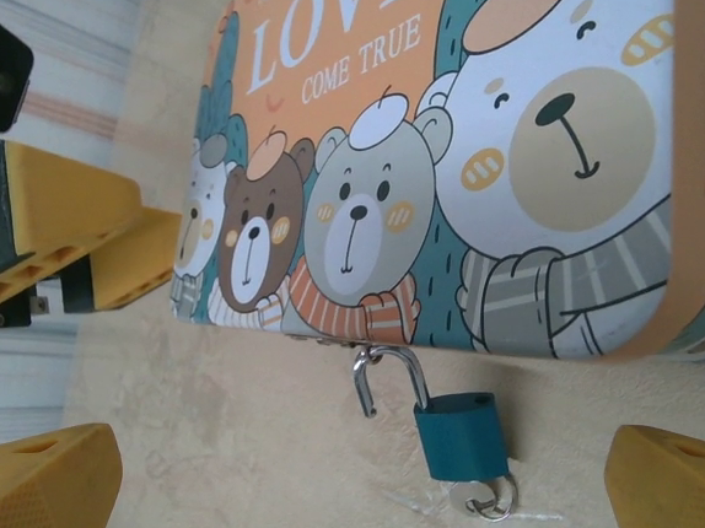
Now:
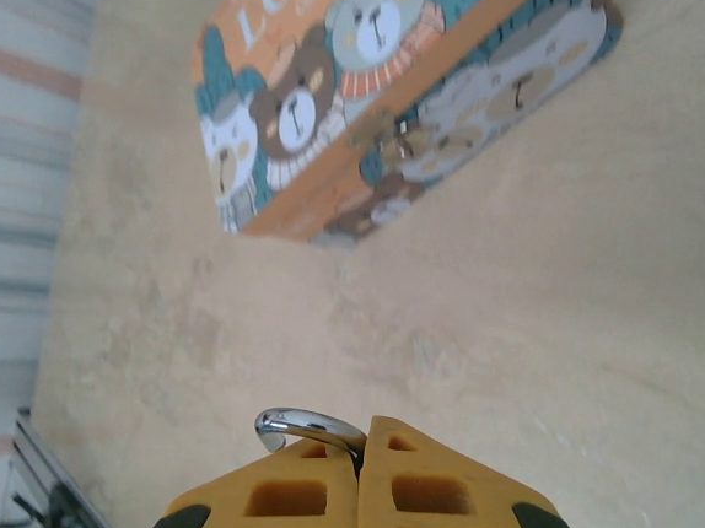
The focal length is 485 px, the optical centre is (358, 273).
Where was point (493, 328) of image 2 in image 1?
[562, 454]
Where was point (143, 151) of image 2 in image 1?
[162, 193]
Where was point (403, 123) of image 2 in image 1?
hidden
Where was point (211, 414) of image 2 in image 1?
[212, 502]
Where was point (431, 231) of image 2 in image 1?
hidden
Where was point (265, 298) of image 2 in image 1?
[273, 371]
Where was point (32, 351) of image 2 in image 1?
[59, 396]
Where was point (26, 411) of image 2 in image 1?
hidden
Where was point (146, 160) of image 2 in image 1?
[165, 202]
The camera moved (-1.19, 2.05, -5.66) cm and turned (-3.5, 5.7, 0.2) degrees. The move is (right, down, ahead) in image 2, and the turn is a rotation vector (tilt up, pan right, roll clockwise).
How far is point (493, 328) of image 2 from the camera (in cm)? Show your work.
Same point in image 1: (562, 454)
Lens distortion: small
Corrected for the turn = (562, 454) rotated by (3.5, -5.7, -0.2) degrees = (504, 415)
Parallax in y = 415 - 328 = 87 px
Pixels from centre = 415 - 273 = 142 px
Depth = (focal length * move down - pixels from centre * move ahead) / parallax = (485 * 2.05 - 142 * (-5.66)) / 87 = (994.25 - (-803.72)) / 87 = 1797.97 / 87 = 20.7 cm
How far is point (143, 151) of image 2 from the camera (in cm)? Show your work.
Same point in image 1: (162, 193)
Lens distortion: small
Corrected for the turn = (162, 193) rotated by (3.5, -5.7, -0.2) degrees = (100, 158)
Parallax in x = 100 - 143 = -43 px
Pixels from centre = 100 - 358 = -258 px
Depth = (focal length * move right - pixels from centre * move ahead) / parallax = (485 * (-1.19) - (-258) * (-5.66)) / (-43) = (-577.15 - 1460.28) / (-43) = -2037.43 / (-43) = 47.4 cm
